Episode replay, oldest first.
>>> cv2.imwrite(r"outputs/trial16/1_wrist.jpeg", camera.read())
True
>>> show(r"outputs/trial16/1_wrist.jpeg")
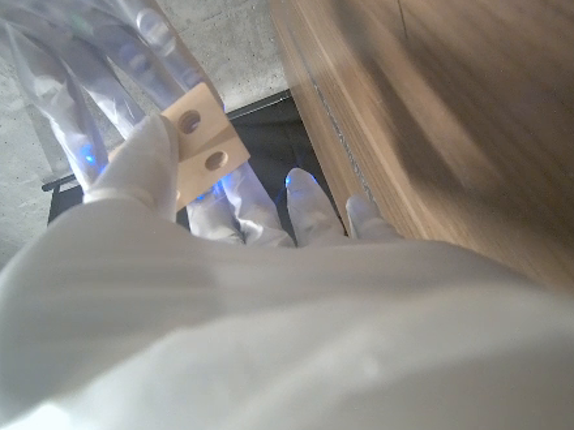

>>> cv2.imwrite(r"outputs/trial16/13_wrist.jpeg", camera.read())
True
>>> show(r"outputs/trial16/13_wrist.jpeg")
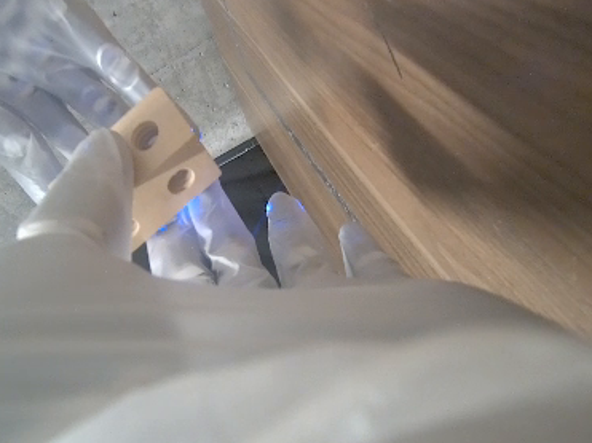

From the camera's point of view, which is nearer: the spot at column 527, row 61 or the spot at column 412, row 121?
The spot at column 527, row 61.
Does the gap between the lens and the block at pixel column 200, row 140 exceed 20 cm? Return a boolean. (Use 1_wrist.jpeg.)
False
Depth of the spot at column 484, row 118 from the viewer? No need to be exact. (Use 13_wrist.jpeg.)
Roughly 15 cm.
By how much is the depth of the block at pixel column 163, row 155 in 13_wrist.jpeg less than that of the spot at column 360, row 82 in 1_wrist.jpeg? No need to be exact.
13 cm.
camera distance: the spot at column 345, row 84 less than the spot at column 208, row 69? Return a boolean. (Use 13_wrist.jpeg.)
True
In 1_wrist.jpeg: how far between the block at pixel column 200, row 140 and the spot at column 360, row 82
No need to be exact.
Roughly 17 cm.
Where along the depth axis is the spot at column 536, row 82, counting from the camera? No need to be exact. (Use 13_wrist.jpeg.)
Roughly 12 cm.
